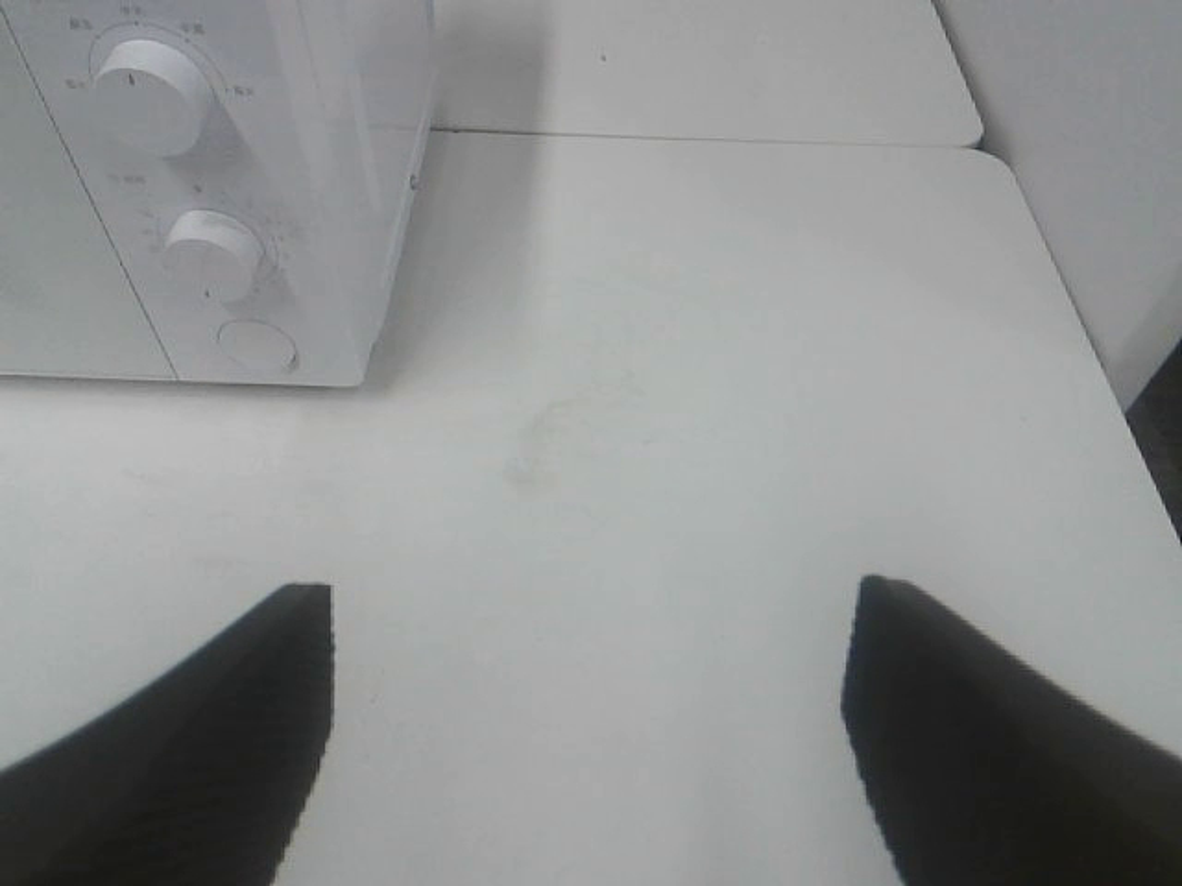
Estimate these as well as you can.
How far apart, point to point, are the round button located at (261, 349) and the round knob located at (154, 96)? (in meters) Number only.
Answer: 0.144
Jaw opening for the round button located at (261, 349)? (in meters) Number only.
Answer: 0.034
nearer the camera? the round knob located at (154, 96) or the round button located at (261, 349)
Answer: round knob
